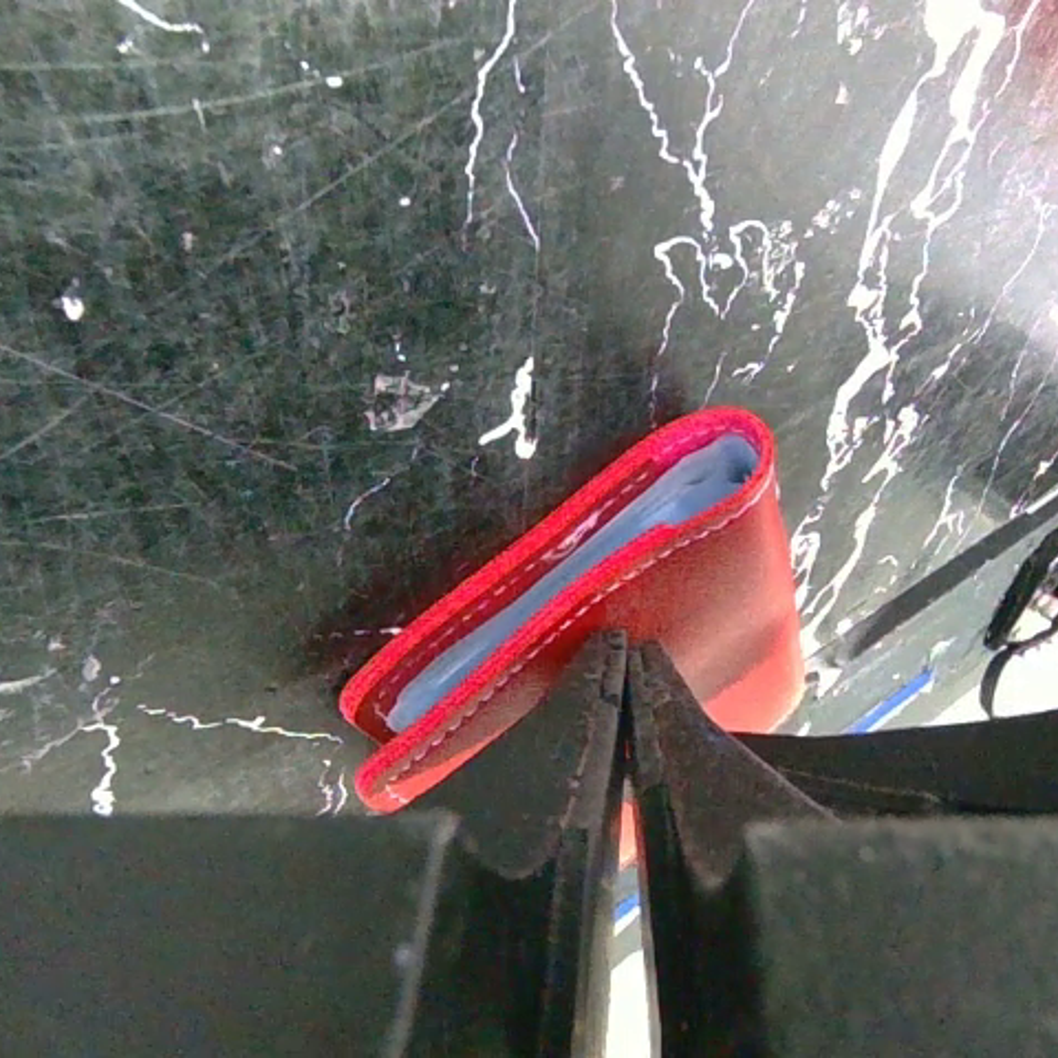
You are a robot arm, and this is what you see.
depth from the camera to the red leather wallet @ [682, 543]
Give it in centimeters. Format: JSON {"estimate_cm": 13.7}
